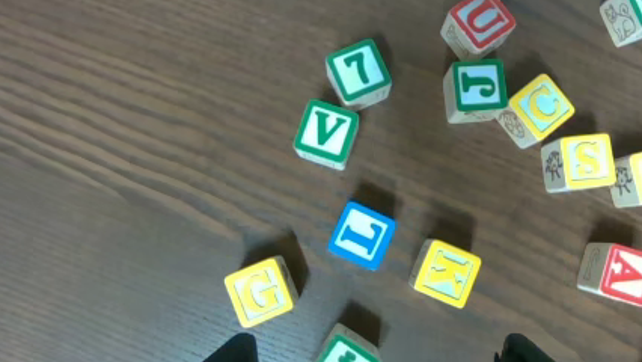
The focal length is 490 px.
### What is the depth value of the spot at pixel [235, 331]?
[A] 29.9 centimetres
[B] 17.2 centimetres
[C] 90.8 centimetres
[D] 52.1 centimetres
[A]

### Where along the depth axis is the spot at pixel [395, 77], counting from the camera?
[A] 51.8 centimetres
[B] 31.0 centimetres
[B]

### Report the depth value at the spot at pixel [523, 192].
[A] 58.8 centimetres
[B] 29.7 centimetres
[B]

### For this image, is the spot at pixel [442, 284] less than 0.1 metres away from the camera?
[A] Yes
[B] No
[B]

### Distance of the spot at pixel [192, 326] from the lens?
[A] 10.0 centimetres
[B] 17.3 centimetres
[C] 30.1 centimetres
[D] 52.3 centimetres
[C]

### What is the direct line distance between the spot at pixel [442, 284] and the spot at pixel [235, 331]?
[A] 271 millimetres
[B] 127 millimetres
[B]

